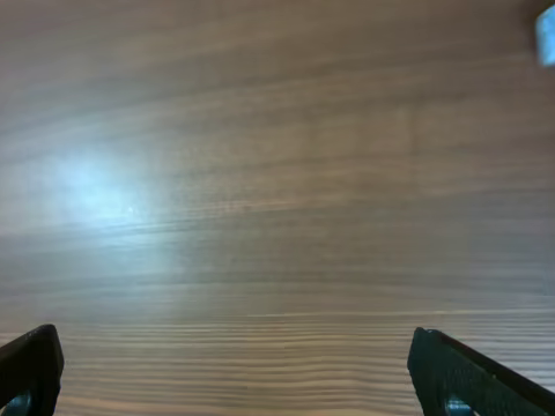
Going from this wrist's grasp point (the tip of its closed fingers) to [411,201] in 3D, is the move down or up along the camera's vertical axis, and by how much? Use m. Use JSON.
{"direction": "up", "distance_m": 0.041}

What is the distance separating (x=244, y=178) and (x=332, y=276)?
150 mm

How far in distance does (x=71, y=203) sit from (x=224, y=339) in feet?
0.879

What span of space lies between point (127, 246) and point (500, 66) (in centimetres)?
46.5

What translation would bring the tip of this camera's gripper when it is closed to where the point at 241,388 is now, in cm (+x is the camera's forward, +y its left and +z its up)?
(33.2, 3.3, -17.2)

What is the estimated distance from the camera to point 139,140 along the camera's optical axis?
1.524ft

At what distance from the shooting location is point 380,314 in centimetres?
40.9

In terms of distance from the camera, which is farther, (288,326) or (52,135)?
(52,135)

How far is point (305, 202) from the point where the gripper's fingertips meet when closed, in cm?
33.9

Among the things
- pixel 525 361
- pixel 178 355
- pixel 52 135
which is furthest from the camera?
pixel 52 135

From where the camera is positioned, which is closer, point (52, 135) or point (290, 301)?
point (290, 301)

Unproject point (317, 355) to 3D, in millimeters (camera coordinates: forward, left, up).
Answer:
(416, -43, -162)

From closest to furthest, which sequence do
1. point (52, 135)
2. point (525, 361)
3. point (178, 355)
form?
point (525, 361) < point (178, 355) < point (52, 135)

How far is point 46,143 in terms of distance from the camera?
1.593ft

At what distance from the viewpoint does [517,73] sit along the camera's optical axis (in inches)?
15.94

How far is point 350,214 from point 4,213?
1.533 ft

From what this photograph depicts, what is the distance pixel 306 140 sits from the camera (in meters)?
0.433

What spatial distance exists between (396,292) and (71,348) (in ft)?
1.329

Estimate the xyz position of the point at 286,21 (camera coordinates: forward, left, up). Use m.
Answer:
(0.445, -0.010, 0.222)

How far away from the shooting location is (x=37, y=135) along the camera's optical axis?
48.8 cm

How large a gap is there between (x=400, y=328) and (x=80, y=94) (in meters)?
0.490

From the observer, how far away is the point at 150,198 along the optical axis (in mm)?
457

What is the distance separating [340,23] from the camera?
1.428ft

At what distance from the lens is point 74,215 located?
0.472 metres

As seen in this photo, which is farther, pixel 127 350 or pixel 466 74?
pixel 127 350

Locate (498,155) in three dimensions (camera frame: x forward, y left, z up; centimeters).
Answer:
(40.3, -22.5, 5.4)

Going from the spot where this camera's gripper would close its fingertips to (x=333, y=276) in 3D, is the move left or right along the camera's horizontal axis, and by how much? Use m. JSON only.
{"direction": "right", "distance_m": 0.069}
